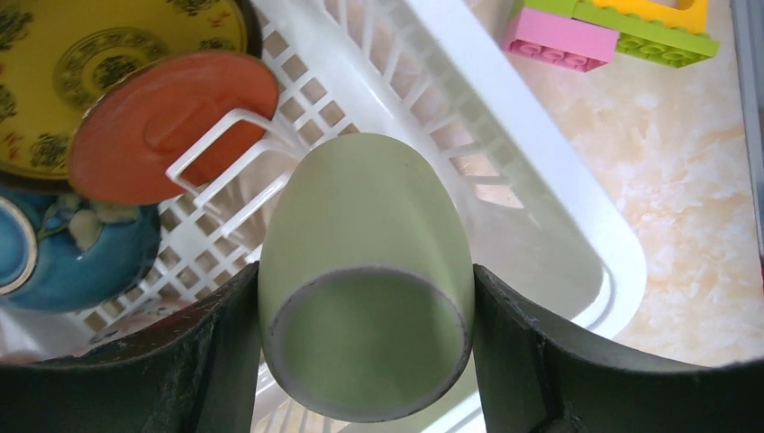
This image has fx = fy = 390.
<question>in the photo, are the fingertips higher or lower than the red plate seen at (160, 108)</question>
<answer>Lower.</answer>
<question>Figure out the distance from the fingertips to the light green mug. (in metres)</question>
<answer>0.050 m.</answer>
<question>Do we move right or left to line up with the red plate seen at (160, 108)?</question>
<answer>Left.</answer>
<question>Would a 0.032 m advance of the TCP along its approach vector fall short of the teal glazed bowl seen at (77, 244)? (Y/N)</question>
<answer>Y.</answer>
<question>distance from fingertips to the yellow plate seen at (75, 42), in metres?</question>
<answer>0.163 m.</answer>
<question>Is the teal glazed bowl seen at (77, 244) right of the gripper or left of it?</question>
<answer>Left.</answer>
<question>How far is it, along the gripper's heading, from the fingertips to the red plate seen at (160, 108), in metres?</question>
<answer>0.086 m.</answer>
